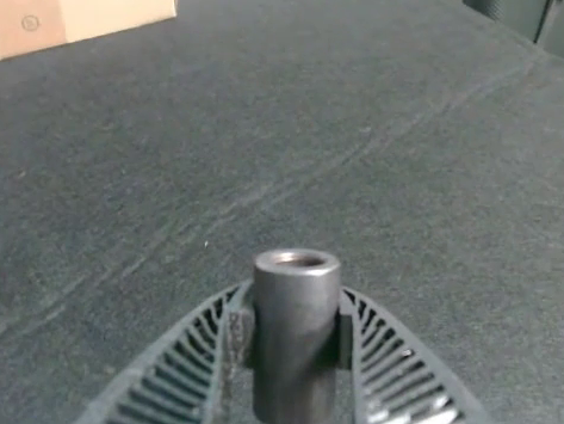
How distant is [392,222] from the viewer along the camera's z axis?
0.29 m

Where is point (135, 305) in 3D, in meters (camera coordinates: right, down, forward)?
(-0.065, 0.042, 0.248)

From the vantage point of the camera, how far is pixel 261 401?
124mm

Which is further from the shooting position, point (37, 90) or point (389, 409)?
point (37, 90)

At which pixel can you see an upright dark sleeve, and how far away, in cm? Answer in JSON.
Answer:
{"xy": [296, 311], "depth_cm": 11.6}

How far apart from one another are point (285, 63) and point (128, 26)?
0.384 ft

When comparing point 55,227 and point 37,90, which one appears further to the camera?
point 37,90

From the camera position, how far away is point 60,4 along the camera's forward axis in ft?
1.20

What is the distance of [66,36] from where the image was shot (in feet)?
1.25

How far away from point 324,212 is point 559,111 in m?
0.21

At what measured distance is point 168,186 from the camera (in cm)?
29.9

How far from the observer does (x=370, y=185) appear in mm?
311

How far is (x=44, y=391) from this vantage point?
220 millimetres

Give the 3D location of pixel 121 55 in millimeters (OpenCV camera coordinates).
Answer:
(-109, -107, 380)

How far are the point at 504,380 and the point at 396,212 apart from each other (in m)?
0.10

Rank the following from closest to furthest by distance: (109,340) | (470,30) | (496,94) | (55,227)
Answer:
(109,340) → (55,227) → (496,94) → (470,30)

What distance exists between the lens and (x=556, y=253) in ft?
0.93

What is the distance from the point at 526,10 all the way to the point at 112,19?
21.16 inches
